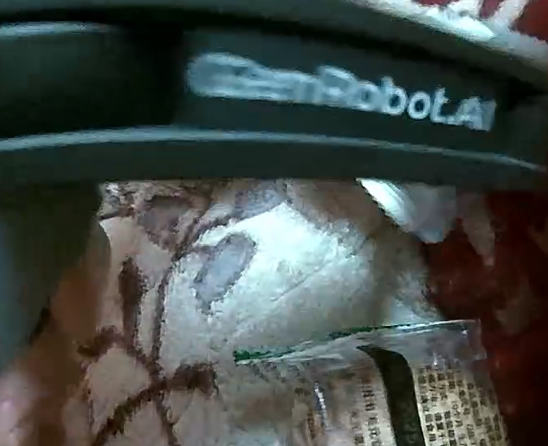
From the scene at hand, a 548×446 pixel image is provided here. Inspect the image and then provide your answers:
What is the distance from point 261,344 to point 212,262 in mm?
42

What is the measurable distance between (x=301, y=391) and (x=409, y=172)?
67 millimetres

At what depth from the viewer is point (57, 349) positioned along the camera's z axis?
89 millimetres

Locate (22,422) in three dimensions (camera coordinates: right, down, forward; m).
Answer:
(-0.053, 0.035, 0.086)

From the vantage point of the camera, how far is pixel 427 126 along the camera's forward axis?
0.062 metres

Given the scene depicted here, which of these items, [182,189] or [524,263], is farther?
[182,189]

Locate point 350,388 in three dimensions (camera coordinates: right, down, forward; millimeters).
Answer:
(16, 36, 103)

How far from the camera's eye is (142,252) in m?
0.200

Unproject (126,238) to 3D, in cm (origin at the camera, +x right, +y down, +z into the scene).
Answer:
(-6.5, 0.4, 21.1)

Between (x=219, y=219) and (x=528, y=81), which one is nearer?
(x=528, y=81)

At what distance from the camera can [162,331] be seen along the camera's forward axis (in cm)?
17.3

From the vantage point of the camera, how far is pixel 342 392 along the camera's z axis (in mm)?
103

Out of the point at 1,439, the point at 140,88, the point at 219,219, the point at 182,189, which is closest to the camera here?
the point at 140,88

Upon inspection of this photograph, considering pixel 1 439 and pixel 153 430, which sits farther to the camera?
pixel 153 430

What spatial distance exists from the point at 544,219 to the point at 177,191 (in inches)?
5.56

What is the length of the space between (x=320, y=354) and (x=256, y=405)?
0.032 metres

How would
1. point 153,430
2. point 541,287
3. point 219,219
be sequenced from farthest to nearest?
point 219,219, point 153,430, point 541,287

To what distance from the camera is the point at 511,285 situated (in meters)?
0.127

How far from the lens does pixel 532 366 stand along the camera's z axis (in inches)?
4.60

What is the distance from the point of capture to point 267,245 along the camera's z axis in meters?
0.164

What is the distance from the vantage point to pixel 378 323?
13.6cm
